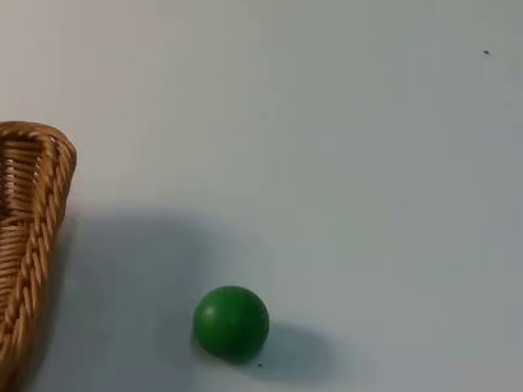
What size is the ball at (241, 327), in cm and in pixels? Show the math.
Real size ≈ 4.3 cm
Opposite edges: (197, 305), (265, 340)
Apparent size = √((265 − 197)² + (340 − 305)²) = 76 px
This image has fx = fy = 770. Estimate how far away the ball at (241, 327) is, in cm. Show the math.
Distance = focal length × real size ÷ apparent size = 770 × 4.3 ÷ 76 = 43.6 cm
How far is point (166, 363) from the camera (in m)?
0.456
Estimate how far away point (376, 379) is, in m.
0.450
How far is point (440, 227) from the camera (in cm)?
53.0
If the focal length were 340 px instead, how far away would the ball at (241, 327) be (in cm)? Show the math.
Distance = focal length × real size ÷ apparent size = 340 × 4.3 ÷ 76 = 19.2 cm
